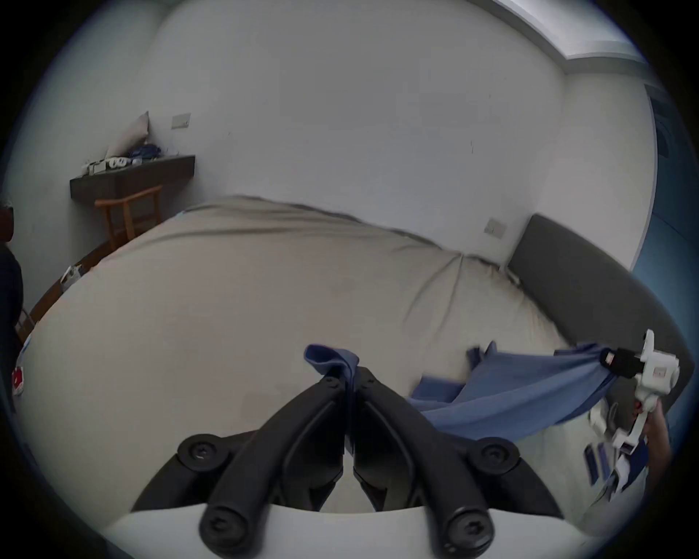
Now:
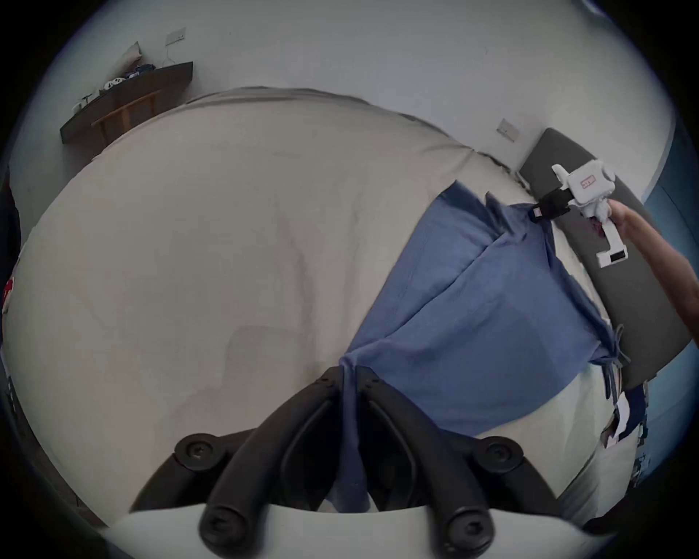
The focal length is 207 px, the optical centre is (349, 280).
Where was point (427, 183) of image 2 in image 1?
[406, 373]
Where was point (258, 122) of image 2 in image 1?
[245, 288]
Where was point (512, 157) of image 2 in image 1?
[500, 251]
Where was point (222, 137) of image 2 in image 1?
[210, 320]
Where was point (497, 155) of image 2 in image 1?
[485, 254]
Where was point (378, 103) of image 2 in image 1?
[368, 219]
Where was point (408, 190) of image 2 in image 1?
hidden
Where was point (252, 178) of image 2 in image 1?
[242, 409]
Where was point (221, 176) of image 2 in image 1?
[215, 399]
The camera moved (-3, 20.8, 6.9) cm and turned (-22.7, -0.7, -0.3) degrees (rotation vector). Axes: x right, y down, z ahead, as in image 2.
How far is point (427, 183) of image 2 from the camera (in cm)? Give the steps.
Same point in image 1: (406, 373)
Lens distortion: too large to triangulate
Estimated depth: about 34.3 cm
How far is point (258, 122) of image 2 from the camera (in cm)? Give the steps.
Same point in image 1: (245, 288)
Lens distortion: too large to triangulate
Estimated depth: about 35.7 cm
